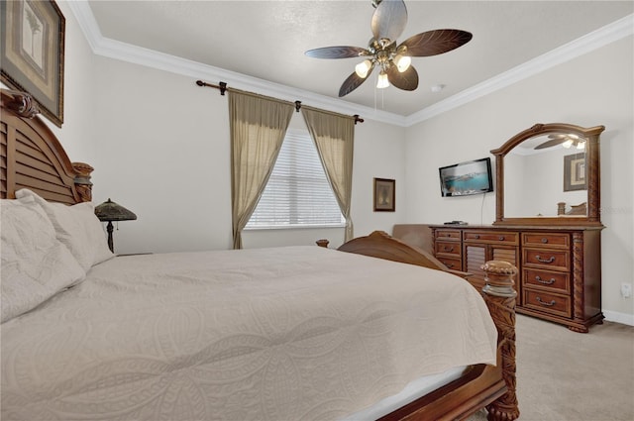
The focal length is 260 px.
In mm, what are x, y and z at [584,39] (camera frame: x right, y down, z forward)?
(2736, -1750, 2686)

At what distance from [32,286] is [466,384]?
158cm

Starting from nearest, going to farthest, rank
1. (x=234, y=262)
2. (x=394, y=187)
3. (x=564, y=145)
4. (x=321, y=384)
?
(x=321, y=384)
(x=234, y=262)
(x=564, y=145)
(x=394, y=187)

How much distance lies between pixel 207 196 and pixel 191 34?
1692mm

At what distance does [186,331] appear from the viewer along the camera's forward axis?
0.68m

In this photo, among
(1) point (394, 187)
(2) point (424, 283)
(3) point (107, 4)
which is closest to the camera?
(2) point (424, 283)

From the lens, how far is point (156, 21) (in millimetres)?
2443

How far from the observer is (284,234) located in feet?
12.1

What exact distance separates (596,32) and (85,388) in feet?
14.4

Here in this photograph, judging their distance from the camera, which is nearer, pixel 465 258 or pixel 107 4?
pixel 107 4

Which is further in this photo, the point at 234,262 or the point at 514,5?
the point at 514,5

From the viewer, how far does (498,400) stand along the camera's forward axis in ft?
4.12

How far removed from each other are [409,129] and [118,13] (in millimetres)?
4263

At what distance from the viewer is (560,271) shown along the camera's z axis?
2.49 metres

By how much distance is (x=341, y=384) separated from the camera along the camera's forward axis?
0.81 m

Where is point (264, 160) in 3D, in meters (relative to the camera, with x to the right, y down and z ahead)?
(-0.70, -0.65, 3.47)

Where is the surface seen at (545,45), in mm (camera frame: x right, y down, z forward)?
(2431, -1762, 2801)

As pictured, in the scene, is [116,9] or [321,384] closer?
[321,384]

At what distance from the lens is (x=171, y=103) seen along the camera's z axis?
3.05 metres

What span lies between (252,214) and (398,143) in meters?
3.00

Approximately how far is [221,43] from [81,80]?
1320 mm

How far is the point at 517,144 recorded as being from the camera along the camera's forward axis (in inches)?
127

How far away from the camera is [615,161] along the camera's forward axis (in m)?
2.56
